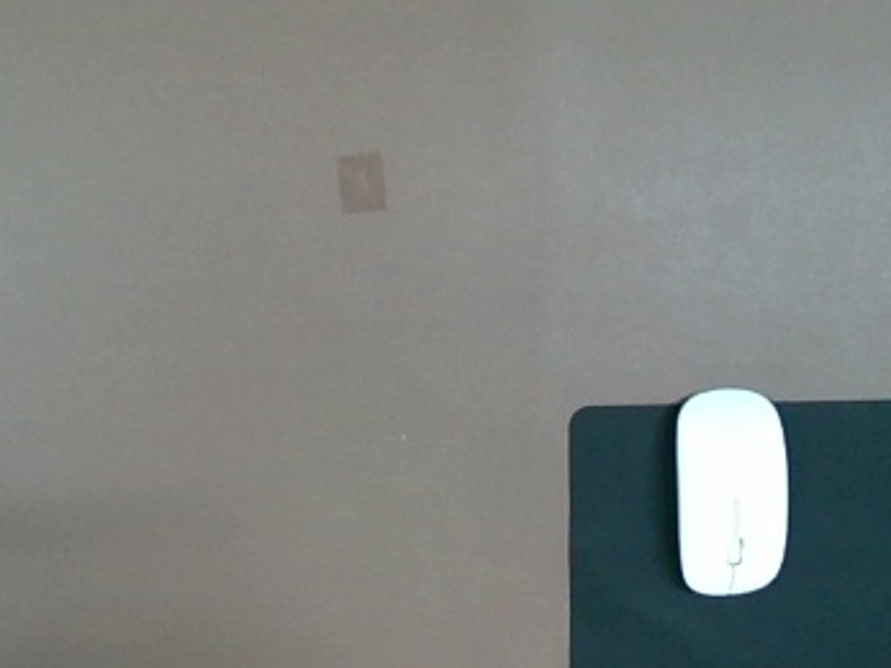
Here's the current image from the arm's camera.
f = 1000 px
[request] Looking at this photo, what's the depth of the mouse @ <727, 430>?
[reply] Approximately 52.7 centimetres.
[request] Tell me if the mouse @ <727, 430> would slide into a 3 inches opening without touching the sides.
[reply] Yes
